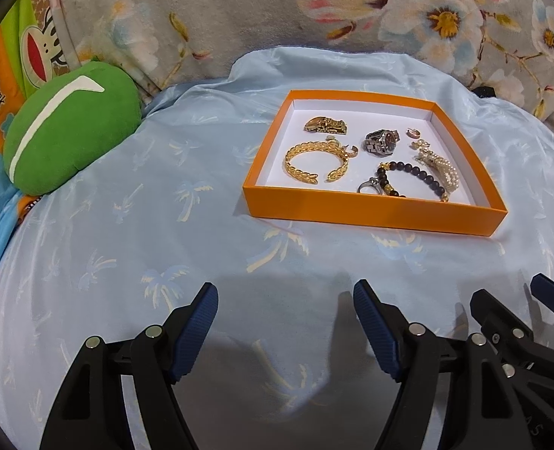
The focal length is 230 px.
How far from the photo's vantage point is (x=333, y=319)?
0.388ft

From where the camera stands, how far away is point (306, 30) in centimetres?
29.3

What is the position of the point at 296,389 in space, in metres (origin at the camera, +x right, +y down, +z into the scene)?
(0.009, 0.083, 0.095)

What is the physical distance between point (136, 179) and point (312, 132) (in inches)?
8.52

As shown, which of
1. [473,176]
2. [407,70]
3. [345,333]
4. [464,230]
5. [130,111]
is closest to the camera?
[345,333]

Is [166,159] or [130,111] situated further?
[130,111]

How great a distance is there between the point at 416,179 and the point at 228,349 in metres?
0.204

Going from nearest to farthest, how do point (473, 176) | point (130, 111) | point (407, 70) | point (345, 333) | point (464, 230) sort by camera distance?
point (345, 333), point (464, 230), point (473, 176), point (407, 70), point (130, 111)

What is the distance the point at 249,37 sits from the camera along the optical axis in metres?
0.312

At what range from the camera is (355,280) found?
0.132 meters

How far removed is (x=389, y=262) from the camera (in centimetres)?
13.6

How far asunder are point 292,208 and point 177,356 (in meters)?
0.119

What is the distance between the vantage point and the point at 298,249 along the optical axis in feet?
0.500

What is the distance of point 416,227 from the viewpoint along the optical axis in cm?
14.5

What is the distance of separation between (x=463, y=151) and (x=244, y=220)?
231 mm

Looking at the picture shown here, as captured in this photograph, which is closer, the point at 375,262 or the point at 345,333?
the point at 345,333

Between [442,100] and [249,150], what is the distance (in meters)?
0.297

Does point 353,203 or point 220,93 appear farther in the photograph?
point 220,93

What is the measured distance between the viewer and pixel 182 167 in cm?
23.4

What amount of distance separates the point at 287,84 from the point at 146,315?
36.8 cm

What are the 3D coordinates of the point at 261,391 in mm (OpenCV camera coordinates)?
(-9, 85, 96)

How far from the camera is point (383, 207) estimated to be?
0.140 meters

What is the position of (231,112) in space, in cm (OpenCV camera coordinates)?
(-6.8, -16.5, 30.9)
